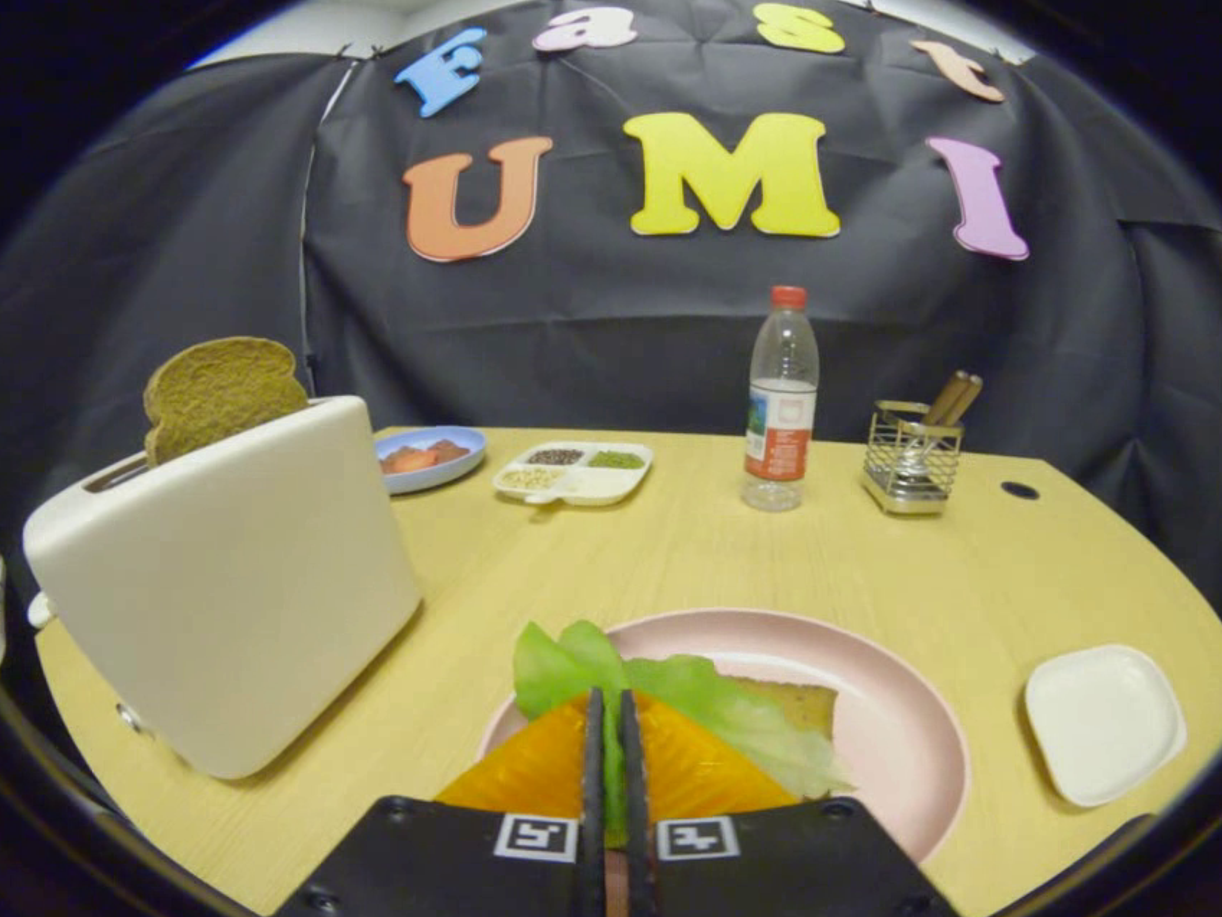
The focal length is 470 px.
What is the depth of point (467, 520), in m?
0.436
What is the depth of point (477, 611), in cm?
29.0
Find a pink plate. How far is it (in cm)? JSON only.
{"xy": [898, 737], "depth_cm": 16.0}
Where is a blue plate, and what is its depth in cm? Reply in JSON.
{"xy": [406, 481], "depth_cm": 47.8}
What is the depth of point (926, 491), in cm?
40.4
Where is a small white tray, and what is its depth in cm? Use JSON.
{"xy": [579, 485], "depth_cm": 47.9}
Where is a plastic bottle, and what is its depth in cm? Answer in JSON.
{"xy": [783, 370], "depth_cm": 38.4}
